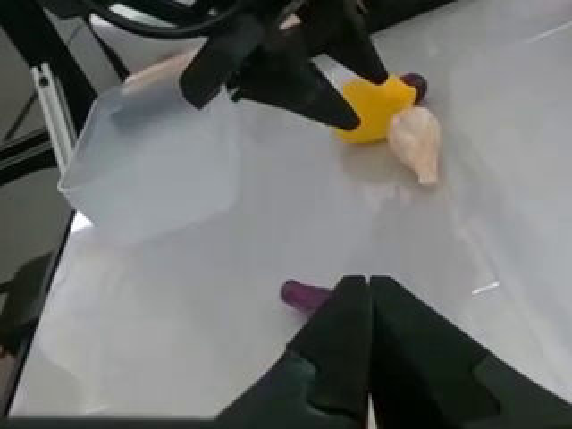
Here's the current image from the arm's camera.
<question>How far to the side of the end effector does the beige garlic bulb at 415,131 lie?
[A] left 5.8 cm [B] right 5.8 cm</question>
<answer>[B] right 5.8 cm</answer>
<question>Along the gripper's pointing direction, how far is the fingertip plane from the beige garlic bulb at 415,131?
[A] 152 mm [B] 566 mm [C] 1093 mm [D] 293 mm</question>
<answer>[D] 293 mm</answer>
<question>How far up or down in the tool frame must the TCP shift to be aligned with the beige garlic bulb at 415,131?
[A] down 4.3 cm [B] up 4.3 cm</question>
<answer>[A] down 4.3 cm</answer>
